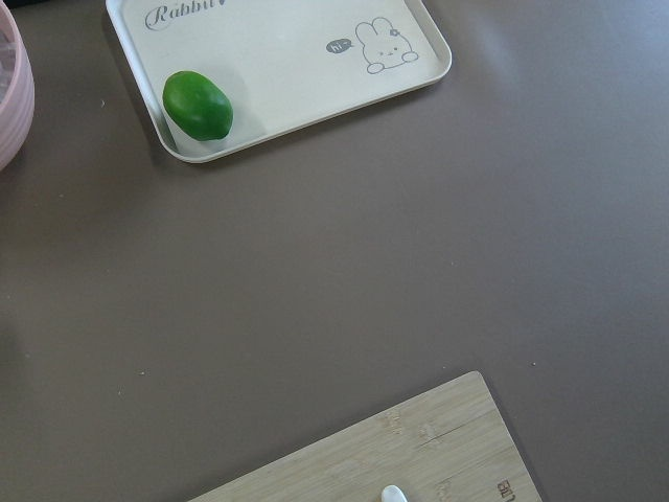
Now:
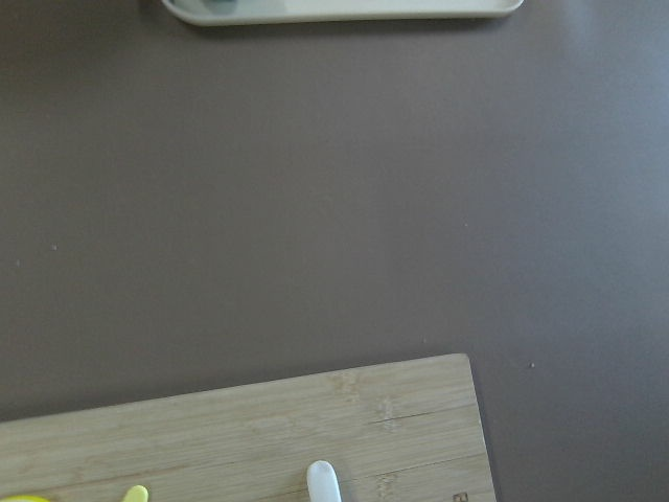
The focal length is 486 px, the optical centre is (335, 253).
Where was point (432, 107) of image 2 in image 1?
[400, 175]
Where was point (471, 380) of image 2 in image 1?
[488, 389]
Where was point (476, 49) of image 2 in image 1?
[423, 115]
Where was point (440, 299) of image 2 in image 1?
[447, 331]
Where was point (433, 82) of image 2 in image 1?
[396, 153]
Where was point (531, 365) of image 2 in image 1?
[533, 364]
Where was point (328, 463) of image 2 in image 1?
[395, 486]
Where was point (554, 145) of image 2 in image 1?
[507, 177]
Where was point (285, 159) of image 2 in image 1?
[297, 253]
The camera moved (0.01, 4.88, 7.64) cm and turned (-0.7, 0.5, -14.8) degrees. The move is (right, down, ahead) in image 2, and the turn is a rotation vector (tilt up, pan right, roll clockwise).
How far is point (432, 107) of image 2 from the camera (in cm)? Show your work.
Match in image 1: (400, 175)
Lens distortion: small
Without the rotation = (400, 175) rotated by (0.7, -0.5, 14.8) degrees = (414, 188)
Shift in y = 188 - 107 = 81 px
Pixels from centre = 188 - 253 = -65 px
Depth = (focal length * move down - pixels from centre * move ahead) / shift = (486 * 4.88 - (-65) * 7.64) / 81 = (2371.68 - (-496.6)) / 81 = 2868.28 / 81 = 35.4 cm
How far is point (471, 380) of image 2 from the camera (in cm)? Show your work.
Match in image 1: (488, 389)
Lens distortion: small
Without the rotation = (488, 389) rotated by (0.7, -0.5, 14.8) degrees = (444, 416)
Shift in y = 416 - 380 = 36 px
Pixels from centre = 416 - 253 = 163 px
Depth = (focal length * move down - pixels from centre * move ahead) / shift = (486 * 4.88 - 163 * 7.64) / 36 = (2371.68 - 1245.32) / 36 = 1126.36 / 36 = 31.3 cm
